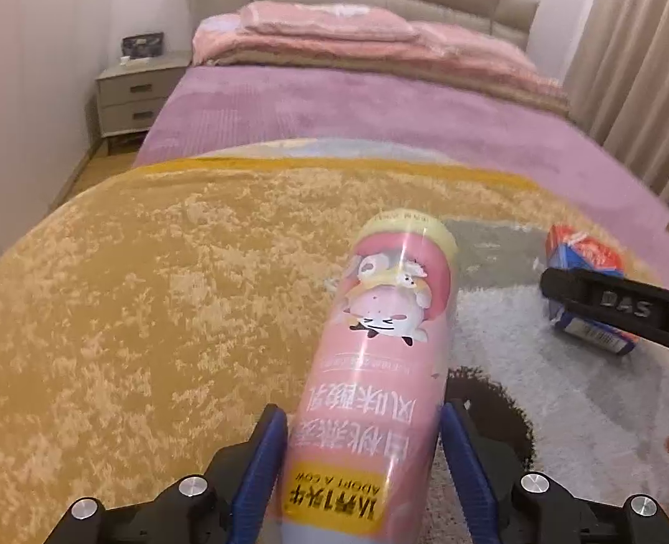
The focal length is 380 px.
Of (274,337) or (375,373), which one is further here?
(274,337)

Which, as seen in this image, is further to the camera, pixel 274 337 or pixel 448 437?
pixel 274 337

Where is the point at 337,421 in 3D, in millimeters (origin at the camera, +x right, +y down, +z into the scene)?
(0, 41, 100)

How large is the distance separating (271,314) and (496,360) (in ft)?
0.365

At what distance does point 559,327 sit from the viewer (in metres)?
0.190

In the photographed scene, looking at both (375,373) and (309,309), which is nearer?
(375,373)

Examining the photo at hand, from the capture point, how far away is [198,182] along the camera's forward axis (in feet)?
0.797

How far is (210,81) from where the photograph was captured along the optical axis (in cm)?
104.4

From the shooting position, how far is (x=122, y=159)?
5.384 ft

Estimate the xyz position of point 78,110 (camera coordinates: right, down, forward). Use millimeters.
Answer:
(-1231, -809, 1423)

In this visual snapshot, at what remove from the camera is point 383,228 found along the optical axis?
5.98 inches

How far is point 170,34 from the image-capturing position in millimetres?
1681

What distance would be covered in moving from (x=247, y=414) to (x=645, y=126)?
2.363 meters

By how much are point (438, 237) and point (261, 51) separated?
133.5 cm

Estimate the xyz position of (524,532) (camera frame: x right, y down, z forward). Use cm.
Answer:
(3.6, 5.0, 5.5)

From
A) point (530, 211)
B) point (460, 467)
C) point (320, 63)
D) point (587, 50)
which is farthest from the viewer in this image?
point (587, 50)

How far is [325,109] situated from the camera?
0.924 meters

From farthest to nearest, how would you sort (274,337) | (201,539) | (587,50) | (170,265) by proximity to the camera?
(587,50) > (170,265) > (274,337) > (201,539)

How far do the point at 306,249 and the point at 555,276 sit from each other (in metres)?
0.138

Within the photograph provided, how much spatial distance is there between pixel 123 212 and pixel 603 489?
0.308m

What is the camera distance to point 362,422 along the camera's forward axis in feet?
0.320

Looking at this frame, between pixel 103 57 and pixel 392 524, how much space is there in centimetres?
234.6

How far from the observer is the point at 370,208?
24.5 centimetres
